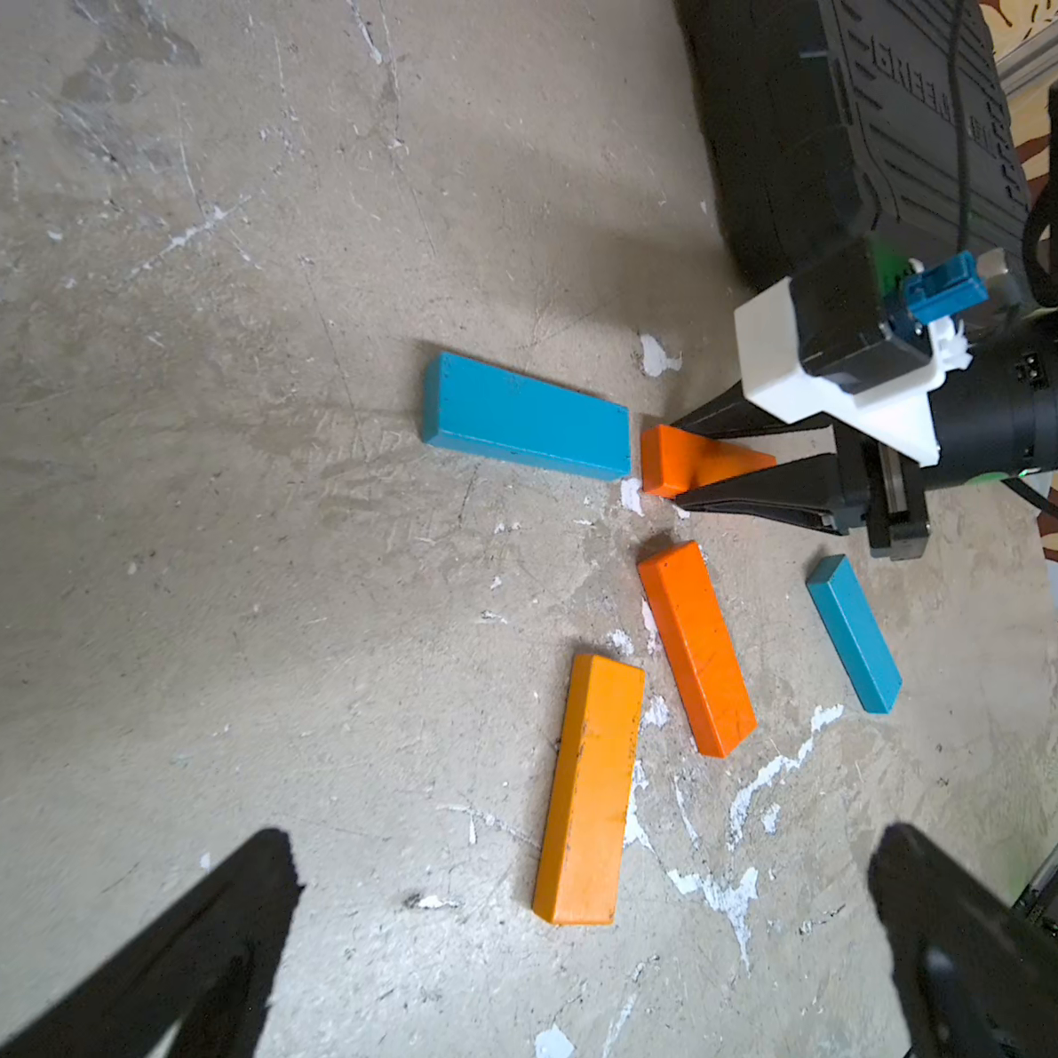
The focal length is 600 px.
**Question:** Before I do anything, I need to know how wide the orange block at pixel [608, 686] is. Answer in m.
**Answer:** To fit around the orange block at pixel [608, 686], the fingers should spread 0.03 m.

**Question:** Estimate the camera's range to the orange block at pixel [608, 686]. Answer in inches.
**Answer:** The orange block at pixel [608, 686] has a depth from the camera of 9 in.

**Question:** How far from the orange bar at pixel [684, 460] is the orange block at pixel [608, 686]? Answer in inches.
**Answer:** The real-world distance between the orange block at pixel [608, 686] and the orange bar at pixel [684, 460] is approximately 4 in.

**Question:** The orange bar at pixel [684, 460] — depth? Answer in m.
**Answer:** Looking through the camera, the orange bar at pixel [684, 460] is about 0.28 m away.

